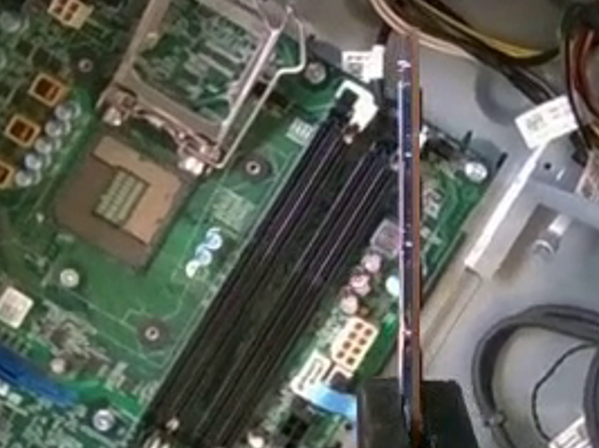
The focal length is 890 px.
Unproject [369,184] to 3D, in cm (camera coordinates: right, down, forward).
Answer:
(2.6, -1.5, 33.5)

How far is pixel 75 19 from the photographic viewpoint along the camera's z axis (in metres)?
0.333

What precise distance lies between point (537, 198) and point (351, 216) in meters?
0.069

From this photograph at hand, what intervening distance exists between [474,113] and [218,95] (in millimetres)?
100

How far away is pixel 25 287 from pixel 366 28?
0.166 metres

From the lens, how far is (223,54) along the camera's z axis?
336mm

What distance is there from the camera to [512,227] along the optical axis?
34.6 cm

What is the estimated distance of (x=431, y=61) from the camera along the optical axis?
0.341 m

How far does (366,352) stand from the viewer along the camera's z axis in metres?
0.341

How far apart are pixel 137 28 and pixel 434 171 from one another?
123mm

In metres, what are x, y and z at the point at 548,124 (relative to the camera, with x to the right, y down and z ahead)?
(0.089, -0.036, 0.311)

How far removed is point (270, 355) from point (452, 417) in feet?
0.655

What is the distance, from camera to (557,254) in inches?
13.96

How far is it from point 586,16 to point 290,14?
4.01 inches

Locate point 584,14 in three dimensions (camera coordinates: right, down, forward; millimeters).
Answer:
(92, -68, 278)

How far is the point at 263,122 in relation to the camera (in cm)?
33.9

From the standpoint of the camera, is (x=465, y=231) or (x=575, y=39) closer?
(x=575, y=39)

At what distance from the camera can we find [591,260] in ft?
1.156

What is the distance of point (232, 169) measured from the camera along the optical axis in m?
0.342

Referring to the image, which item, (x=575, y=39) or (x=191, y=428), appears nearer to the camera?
(x=575, y=39)
